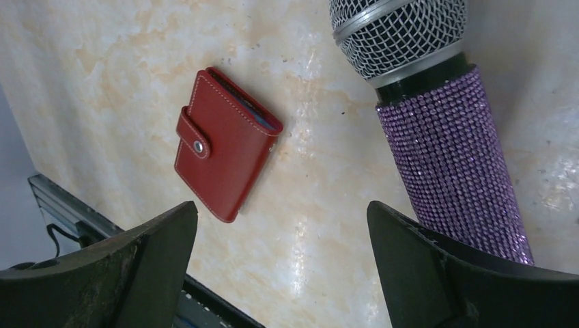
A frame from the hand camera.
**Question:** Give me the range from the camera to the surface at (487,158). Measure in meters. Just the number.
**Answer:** 0.108

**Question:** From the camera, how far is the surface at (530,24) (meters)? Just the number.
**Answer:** 0.116

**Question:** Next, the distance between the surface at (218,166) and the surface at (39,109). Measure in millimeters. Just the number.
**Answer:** 399

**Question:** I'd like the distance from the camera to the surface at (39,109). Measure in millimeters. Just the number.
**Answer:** 444

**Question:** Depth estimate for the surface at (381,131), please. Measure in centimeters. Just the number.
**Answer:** 16.5

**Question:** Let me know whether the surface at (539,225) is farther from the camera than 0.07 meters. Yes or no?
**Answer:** Yes

